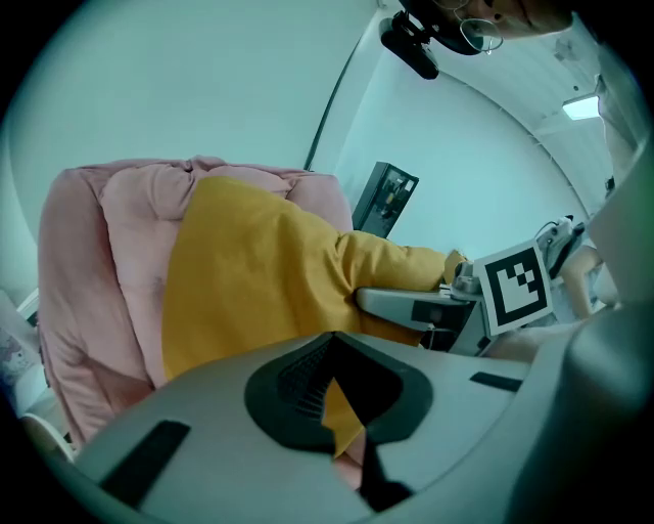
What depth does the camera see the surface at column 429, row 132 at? Approximately 1.33 m.
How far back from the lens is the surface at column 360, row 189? Approximately 1.97 m.
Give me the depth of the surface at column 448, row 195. Approximately 1.61 m.
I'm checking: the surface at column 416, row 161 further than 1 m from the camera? Yes.
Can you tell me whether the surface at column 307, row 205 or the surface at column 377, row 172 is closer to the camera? The surface at column 307, row 205.
